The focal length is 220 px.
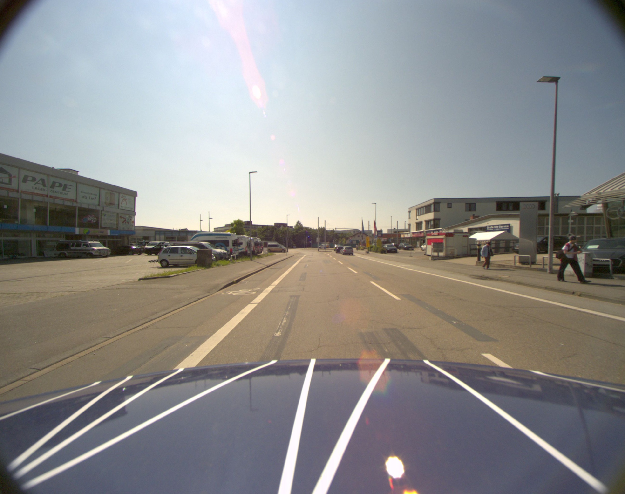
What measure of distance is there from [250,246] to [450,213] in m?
42.9

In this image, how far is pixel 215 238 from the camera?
21809mm

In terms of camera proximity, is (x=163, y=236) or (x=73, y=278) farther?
(x=163, y=236)

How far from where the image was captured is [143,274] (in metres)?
13.5

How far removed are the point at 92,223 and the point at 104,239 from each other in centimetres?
463

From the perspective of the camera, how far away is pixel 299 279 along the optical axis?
1113 centimetres

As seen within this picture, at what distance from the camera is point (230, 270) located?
1448 cm

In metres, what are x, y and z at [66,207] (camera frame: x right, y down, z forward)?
(-33.48, -5.66, 29.68)

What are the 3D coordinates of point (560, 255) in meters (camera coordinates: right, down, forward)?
(9.48, 0.23, 8.44)

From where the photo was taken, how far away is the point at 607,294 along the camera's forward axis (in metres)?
6.95

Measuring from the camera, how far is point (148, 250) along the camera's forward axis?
3265 centimetres

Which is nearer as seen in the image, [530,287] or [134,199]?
[530,287]

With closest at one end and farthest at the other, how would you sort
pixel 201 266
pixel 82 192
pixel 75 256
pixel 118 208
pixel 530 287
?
1. pixel 530 287
2. pixel 201 266
3. pixel 75 256
4. pixel 82 192
5. pixel 118 208

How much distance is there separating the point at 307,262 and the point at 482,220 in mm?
28237

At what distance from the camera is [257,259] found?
25.2 meters

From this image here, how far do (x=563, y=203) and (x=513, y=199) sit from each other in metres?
9.85

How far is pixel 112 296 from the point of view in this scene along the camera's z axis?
7.48m

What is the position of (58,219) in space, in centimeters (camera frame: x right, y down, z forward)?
(-3779, -446, 3248)

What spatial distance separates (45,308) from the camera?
6.04 m

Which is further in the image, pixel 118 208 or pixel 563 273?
pixel 118 208

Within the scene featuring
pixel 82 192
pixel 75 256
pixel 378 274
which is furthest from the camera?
pixel 82 192

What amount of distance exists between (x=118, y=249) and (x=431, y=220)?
5695 cm

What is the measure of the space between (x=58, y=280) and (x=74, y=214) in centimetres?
3443
